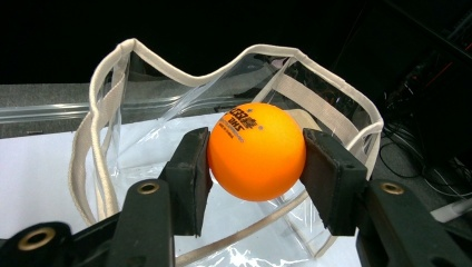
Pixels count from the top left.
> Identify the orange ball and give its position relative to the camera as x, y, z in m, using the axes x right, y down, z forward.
[0.006, 0.005, 0.069]
